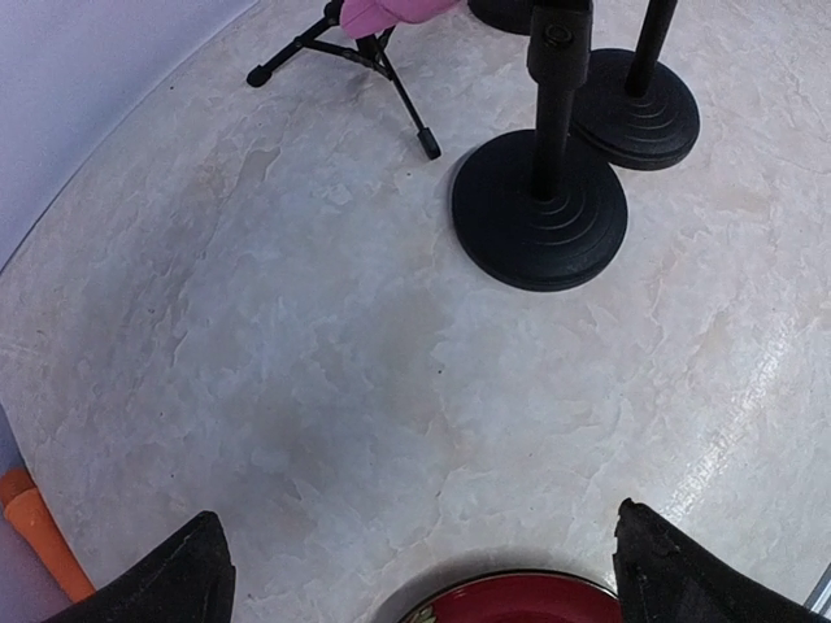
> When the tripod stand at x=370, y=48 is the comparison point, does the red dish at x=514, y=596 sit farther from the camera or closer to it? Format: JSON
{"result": "closer"}
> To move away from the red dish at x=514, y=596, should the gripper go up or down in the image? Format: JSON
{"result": "up"}
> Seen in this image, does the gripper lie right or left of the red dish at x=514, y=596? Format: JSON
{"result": "left"}
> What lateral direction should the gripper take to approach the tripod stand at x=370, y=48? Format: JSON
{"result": "left"}
